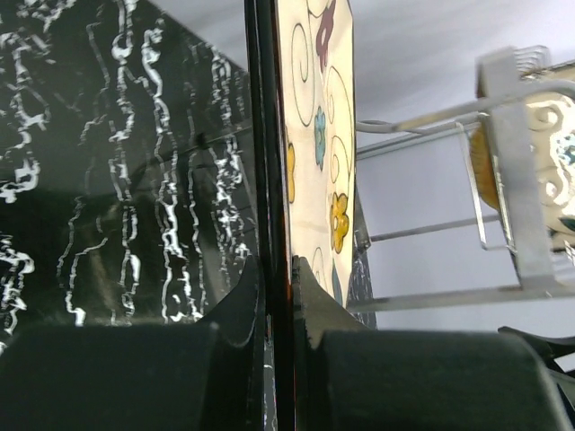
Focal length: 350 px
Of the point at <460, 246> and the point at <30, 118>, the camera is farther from the point at <460, 246>.
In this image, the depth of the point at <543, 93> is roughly 322 mm.
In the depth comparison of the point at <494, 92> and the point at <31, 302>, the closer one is the point at <31, 302>.
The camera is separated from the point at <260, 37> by 89 mm.
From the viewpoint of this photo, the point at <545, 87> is 307 mm away.
